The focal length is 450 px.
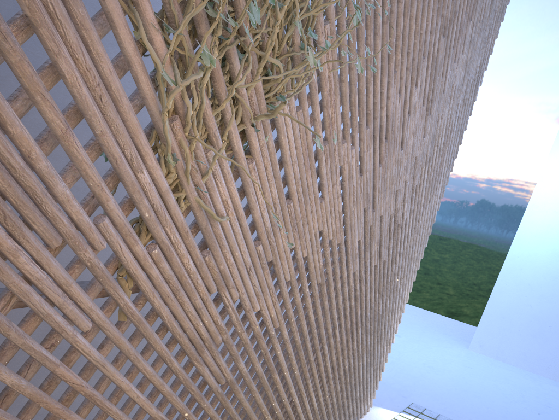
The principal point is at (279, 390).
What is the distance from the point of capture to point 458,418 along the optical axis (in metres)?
5.42

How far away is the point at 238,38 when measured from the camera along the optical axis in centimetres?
115

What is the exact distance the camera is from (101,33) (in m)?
0.91

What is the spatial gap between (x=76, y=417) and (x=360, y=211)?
6.17ft

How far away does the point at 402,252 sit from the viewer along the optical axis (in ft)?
12.1

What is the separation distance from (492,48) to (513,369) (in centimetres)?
551

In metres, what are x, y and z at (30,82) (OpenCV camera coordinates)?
(-0.43, -0.53, 0.78)

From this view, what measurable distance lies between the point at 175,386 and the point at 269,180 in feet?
2.59

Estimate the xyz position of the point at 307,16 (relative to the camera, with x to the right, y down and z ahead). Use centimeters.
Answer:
(8, -107, 128)

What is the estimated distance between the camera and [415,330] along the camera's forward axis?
30.0 ft

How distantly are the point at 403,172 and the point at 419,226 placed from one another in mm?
1015

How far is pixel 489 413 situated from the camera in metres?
5.80

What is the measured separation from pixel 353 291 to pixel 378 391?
9.84ft

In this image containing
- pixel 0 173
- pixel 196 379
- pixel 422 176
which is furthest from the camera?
pixel 422 176

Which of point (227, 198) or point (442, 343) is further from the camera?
point (442, 343)

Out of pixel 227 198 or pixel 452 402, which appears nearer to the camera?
pixel 227 198

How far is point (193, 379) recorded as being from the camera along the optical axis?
171 centimetres

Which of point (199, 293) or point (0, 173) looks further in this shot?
point (199, 293)

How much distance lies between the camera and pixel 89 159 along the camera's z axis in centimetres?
93

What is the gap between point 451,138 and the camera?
142 inches

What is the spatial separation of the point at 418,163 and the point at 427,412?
3.03 m

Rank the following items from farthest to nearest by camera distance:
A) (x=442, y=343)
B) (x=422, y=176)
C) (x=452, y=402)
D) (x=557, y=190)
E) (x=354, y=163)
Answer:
(x=442, y=343) → (x=557, y=190) → (x=452, y=402) → (x=422, y=176) → (x=354, y=163)

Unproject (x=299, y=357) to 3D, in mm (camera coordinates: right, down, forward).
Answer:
(114, -183, 2495)
